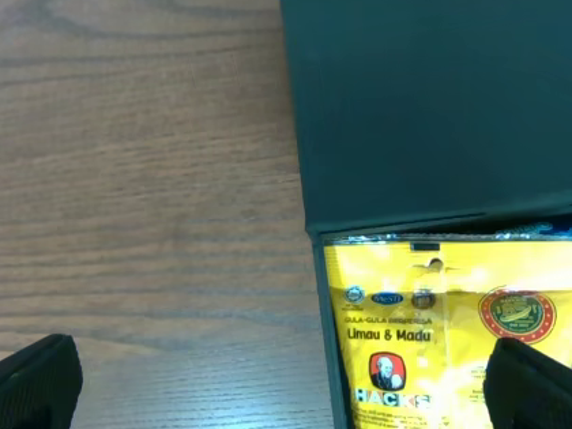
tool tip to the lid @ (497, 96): 19.8 centimeters
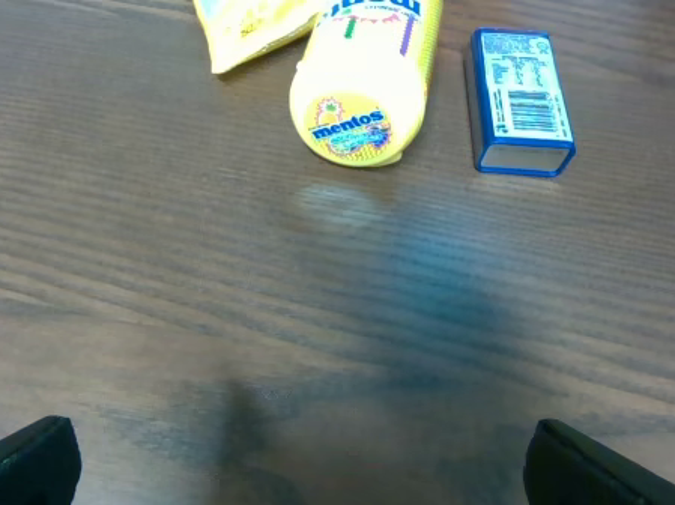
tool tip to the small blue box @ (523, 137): 17.7 centimeters
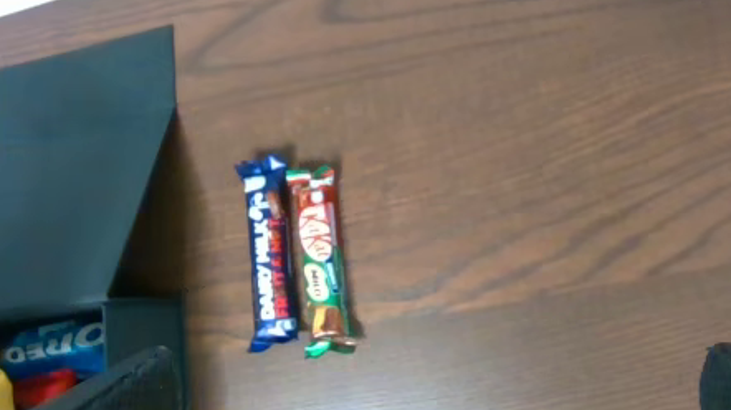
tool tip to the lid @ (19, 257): 43.3 centimeters
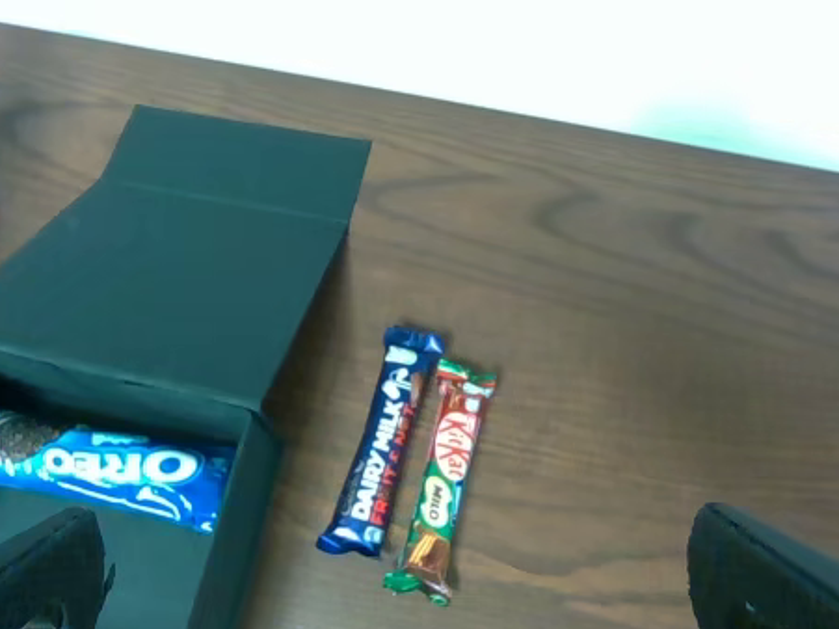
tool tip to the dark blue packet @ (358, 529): 26.8 centimeters
